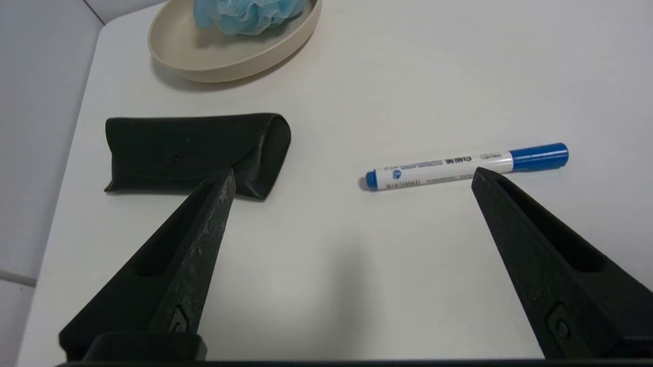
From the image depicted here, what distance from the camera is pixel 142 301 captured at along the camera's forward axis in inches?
2.65

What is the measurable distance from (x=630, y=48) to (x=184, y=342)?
38.6 centimetres

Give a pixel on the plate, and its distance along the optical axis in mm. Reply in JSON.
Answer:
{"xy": [204, 51], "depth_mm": 392}

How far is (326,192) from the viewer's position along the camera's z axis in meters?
0.27

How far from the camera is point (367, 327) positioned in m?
0.21

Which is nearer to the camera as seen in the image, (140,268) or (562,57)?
(140,268)

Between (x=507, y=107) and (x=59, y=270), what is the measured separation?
40.5 centimetres

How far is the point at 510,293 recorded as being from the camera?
0.20 metres

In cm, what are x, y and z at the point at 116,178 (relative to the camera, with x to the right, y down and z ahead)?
(-18.6, -0.2, 29.3)

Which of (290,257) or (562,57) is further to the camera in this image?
(562,57)

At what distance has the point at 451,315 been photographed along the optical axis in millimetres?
206

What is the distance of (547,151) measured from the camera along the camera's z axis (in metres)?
0.23

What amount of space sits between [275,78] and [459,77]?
0.594 feet

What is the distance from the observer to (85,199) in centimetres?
31.4

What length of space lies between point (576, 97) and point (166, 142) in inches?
13.43

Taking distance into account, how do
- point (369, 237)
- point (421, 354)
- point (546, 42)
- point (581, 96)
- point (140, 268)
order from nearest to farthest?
point (140, 268) < point (421, 354) < point (369, 237) < point (581, 96) < point (546, 42)

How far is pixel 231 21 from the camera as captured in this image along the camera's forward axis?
354 mm

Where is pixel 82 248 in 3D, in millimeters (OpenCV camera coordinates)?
(-212, 60, 287)
